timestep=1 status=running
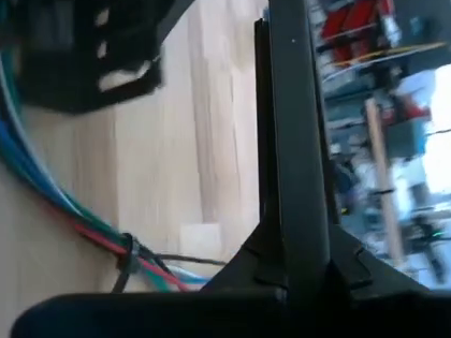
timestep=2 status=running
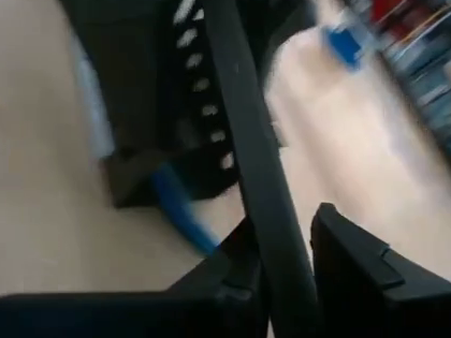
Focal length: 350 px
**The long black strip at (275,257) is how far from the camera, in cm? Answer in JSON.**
{"estimate_cm": 8.0}

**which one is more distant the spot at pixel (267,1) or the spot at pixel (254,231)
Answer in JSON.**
{"estimate": "spot at pixel (267,1)"}

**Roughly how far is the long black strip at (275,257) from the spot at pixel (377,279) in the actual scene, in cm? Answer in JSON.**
{"estimate_cm": 2.6}

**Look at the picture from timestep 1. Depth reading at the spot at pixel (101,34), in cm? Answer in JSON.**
{"estimate_cm": 13.2}

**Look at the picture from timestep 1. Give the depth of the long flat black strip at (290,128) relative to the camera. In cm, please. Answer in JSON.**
{"estimate_cm": 7.9}

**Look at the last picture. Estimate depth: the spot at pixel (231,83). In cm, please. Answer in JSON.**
{"estimate_cm": 9.5}

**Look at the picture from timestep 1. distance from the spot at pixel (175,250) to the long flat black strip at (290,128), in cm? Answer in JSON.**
{"estimate_cm": 12.9}

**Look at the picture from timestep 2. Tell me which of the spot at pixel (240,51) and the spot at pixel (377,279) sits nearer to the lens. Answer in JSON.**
{"estimate": "spot at pixel (377,279)"}

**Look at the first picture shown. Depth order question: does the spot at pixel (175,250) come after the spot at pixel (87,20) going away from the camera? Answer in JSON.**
{"estimate": true}

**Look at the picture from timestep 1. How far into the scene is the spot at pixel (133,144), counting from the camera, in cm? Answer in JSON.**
{"estimate_cm": 17.8}

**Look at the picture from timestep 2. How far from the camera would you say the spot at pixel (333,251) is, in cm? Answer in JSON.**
{"estimate_cm": 8.0}

